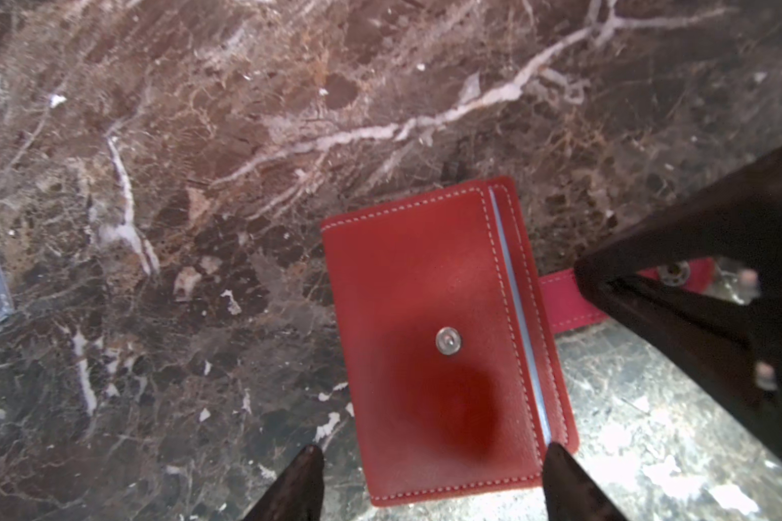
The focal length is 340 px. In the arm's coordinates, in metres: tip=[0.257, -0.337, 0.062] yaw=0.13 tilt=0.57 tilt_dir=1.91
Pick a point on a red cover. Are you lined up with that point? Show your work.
Red cover: pixel (447, 414)
Where the gripper would land: (441, 425)
Error right in the image ≈ 0.002 m
Error up in the image ≈ 0.004 m
Image right, in the arm's axes = (cos(yaw), sin(yaw)) = (cos(0.13), sin(0.13)) = (0.992, 0.130)
Image up, in the arm's axes = (-sin(yaw), cos(yaw)) = (-0.130, 0.992)
Move = error right · image right + error up · image up = 0.002 · (0.992, 0.130) + 0.004 · (-0.130, 0.992) = (0.001, 0.004) m
Target = tip + move = (0.257, -0.337) + (0.001, 0.004) = (0.258, -0.333) m
Distance to move = √(0.001² + 0.004²) = 0.004 m
Lined up (within 0.02 m)? 0.004 < 0.02, so yes
